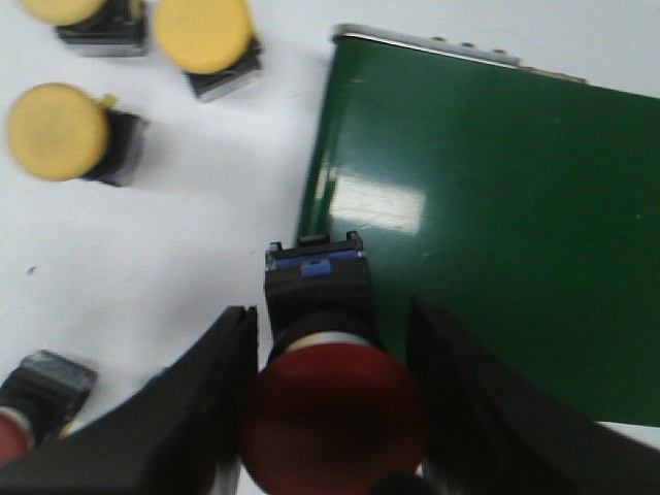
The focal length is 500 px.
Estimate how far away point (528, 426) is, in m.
0.070
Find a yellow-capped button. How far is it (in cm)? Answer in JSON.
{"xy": [58, 129], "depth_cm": 19.8}
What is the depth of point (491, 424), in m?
0.076
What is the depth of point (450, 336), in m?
0.105
